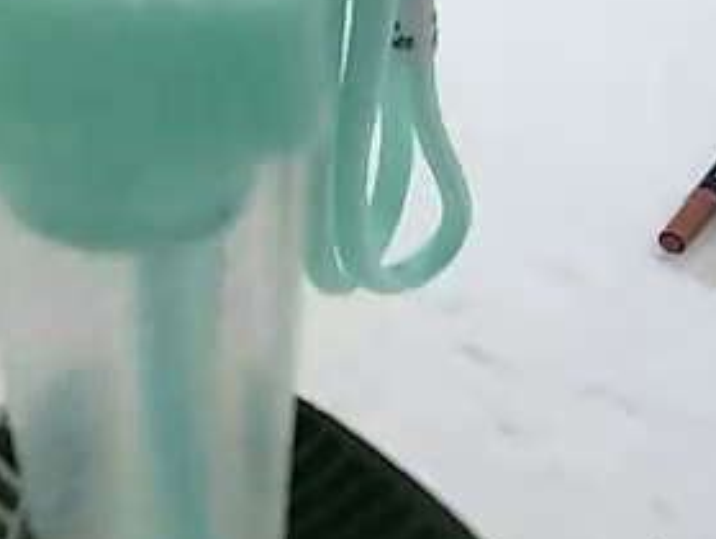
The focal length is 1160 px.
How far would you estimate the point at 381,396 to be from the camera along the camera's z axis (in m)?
0.350

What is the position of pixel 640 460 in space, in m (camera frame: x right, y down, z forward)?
(0.072, 0.049, 0.322)

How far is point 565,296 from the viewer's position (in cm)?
37.4

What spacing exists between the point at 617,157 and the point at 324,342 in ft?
0.446

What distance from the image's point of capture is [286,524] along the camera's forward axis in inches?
4.30

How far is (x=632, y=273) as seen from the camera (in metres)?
0.381

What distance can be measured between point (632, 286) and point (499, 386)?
6.0cm

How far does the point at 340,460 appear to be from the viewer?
0.116 meters

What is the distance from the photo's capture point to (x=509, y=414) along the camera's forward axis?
338 millimetres

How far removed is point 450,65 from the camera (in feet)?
1.624

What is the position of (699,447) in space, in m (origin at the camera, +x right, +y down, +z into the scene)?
(0.088, 0.046, 0.325)

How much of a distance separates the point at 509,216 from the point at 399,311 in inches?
2.30

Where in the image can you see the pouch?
[129, 60]

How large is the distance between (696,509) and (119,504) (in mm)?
235

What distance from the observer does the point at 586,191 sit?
0.416 m
